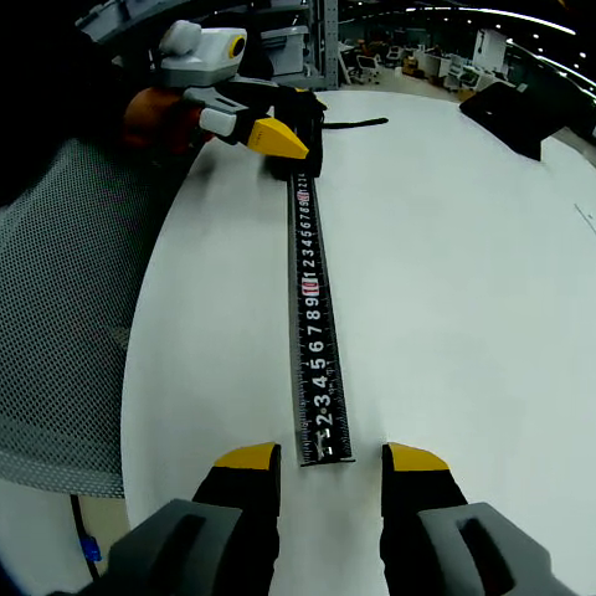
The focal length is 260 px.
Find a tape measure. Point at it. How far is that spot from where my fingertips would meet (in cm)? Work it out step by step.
Where the fingertips would meet: pixel (339, 434), depth ≈ 12.5 cm
Tape measure: pixel (322, 421), depth ≈ 10.8 cm
Ahead = object depth - fingertip depth = 10.8 - 12.5 = -1.7 cm
Right of the fingertips ≈ -0.8 cm
Down from the fingertips ≈ -1.5 cm
Distance = √(ahead² + right² + down²) = √((-1.7)² + (-0.8)² + (-1.5)²) = 2.4 cm
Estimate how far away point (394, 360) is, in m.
0.15
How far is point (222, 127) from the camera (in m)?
0.17
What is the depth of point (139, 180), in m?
0.23
